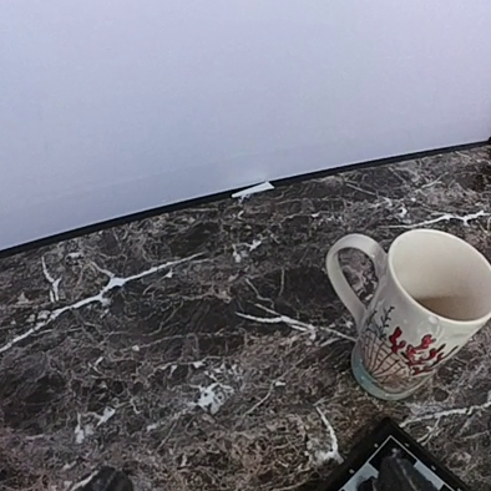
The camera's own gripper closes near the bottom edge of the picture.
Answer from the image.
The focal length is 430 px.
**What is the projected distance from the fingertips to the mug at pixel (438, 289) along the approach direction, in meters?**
About 0.232 m.

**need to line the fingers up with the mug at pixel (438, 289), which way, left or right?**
Right.

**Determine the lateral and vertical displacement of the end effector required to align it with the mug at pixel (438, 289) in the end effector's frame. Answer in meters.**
0.156 m right and 0.069 m down.

